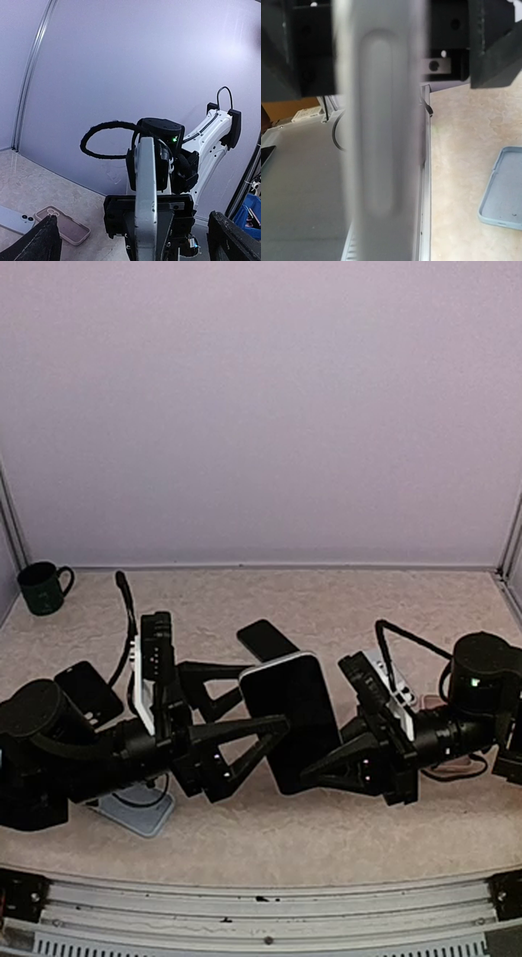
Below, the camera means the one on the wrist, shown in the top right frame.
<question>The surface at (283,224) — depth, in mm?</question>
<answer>469 millimeters</answer>
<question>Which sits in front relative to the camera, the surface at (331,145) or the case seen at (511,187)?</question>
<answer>the case seen at (511,187)</answer>
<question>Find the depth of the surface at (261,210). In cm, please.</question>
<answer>52.3 centimeters</answer>
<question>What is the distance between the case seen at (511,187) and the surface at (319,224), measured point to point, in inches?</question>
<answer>12.3 inches</answer>
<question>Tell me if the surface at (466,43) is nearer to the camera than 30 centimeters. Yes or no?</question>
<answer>yes</answer>
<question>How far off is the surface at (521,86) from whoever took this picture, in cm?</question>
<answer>59.0 centimeters</answer>
